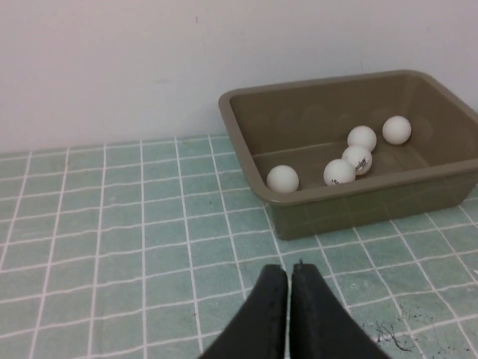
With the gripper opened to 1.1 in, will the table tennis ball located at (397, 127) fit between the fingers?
No
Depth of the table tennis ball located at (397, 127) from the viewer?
Approximately 63.0 cm
